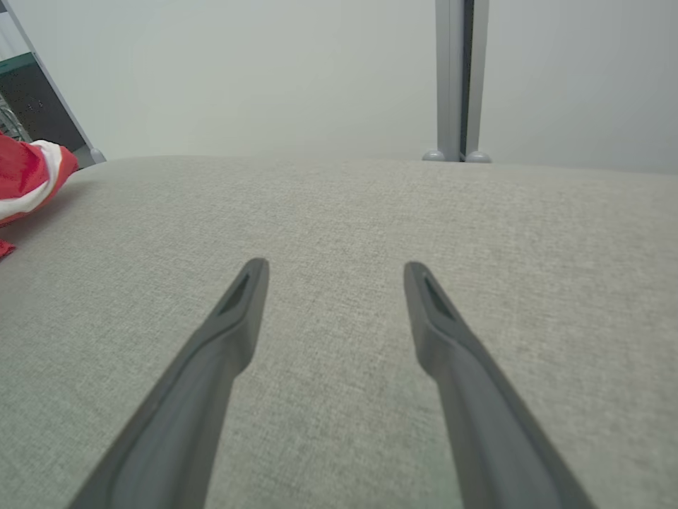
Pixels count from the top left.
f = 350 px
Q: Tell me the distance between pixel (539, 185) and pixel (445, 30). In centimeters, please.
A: 33.5
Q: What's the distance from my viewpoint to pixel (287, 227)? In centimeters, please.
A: 23.9
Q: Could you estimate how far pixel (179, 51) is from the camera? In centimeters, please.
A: 66.0
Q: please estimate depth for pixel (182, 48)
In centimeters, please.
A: 65.3
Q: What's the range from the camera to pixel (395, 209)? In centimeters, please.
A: 23.8
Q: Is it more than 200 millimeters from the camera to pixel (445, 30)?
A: Yes.
